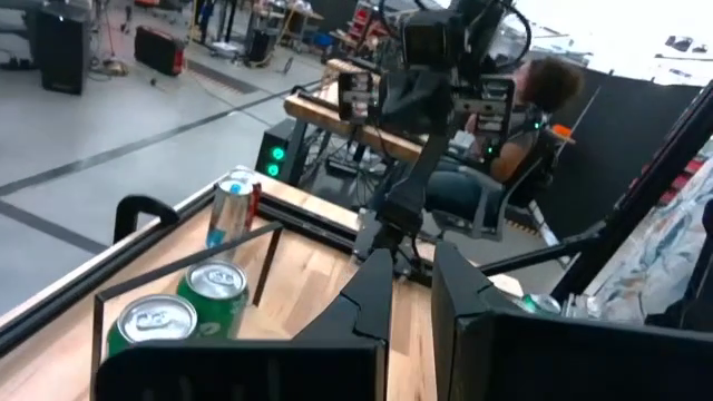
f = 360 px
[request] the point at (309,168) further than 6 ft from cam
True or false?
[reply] true
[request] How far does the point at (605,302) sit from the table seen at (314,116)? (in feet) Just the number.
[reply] 7.9
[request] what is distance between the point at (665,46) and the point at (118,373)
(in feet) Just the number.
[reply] 17.7
